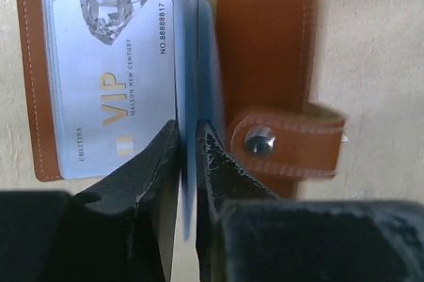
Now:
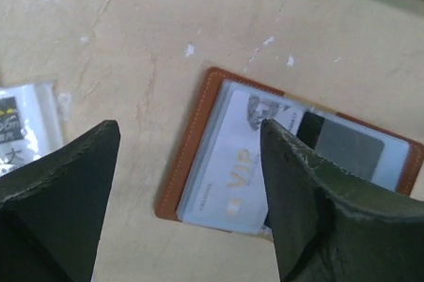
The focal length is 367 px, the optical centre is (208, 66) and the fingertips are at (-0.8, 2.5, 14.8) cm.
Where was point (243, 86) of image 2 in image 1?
out of view
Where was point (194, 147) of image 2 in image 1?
[44, 89]
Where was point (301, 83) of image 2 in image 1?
out of view
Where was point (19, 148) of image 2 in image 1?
out of view
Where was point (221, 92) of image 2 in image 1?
[44, 9]
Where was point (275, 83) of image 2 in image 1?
out of view
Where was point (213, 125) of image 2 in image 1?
[50, 55]
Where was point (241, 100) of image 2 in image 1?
[69, 10]
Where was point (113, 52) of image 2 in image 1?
out of view
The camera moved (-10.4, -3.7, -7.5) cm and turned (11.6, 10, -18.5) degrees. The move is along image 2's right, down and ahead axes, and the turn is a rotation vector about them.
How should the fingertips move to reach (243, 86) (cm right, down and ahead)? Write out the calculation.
Match in image 1: out of view, so can't triangulate
Depth by eye ~ 23.2 cm
Right of the camera = (x - centre x) * depth / focal length = (243 - 208) * 23.2 / 367 = 2.2 cm
Down from the camera = (y - centre y) * depth / focal length = (86 - 66) * 23.2 / 367 = 1.3 cm
From the fingertips = (right, down, depth) - fingertips = (2.2, 1.3, 23.2) - (-0.8, 2.5, 14.8) = (3.0, -1.2, 8.4) cm
If I closed now, would that point be between the fingertips? no
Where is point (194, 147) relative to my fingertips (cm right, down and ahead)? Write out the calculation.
Match in image 1: (44, 89)
Lens distortion: small
Without the rotation = (44, 89) rotated by (-11.6, -10, 18.5) degrees = (-55, 99)
Parallax in x = -55 - 194 = -249 px
Pixels from centre = -55 - 208 = -263 px
Depth = (focal length * move right - pixels from centre * move ahead) / parallax = (367 * (-10.4) - (-263) * (-7.5)) / (-249) = (-3816.8 - 1972.5) / (-249) = -5789.3 / (-249) = 23.3 cm
Right of the camera = (x - centre x) * depth / focal length = (194 - 208) * 23.3 / 367 = -0.9 cm
Down from the camera = (y - centre y) * depth / focal length = (147 - 66) * 23.3 / 367 = 5.1 cm
From the fingertips = (right, down, depth) - fingertips = (-0.9, 5.1, 23.3) - (-0.8, 2.5, 14.8) = (-0.1, 2.6, 8.5) cm
If I closed now, would that point be between the fingertips? no
